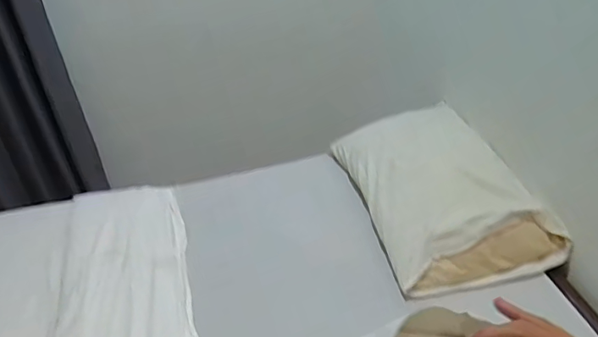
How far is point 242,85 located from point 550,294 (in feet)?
3.749

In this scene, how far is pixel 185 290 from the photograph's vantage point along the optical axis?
1111mm

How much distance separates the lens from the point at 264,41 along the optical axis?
1.621 meters

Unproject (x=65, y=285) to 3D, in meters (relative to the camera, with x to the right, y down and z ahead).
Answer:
(-0.555, 0.279, 1.129)

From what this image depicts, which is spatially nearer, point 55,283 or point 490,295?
point 490,295

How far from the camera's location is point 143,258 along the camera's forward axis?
118.1cm

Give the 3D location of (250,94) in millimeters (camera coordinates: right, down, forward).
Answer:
(-173, -264, 1689)

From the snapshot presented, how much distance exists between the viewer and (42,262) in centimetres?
119.2

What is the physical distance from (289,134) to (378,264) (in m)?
0.575

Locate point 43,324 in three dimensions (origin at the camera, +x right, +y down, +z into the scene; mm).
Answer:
(-563, 344, 1046)

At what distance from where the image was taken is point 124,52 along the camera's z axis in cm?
163.7

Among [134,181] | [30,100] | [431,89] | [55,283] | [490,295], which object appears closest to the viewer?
[490,295]

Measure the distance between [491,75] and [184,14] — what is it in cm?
99.9

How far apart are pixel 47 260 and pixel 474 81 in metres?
1.200

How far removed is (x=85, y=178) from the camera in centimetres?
176.4

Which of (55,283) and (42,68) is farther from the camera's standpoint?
(42,68)

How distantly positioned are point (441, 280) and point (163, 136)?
1.172 metres

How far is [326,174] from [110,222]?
0.632 meters

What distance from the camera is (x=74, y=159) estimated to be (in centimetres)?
172.3

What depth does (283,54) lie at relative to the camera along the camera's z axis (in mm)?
1620

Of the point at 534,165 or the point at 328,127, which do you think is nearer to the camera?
the point at 534,165

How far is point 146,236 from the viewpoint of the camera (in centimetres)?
123.8

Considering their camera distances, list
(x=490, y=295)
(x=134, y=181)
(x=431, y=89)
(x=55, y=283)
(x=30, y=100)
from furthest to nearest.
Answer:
(x=134, y=181)
(x=30, y=100)
(x=431, y=89)
(x=55, y=283)
(x=490, y=295)
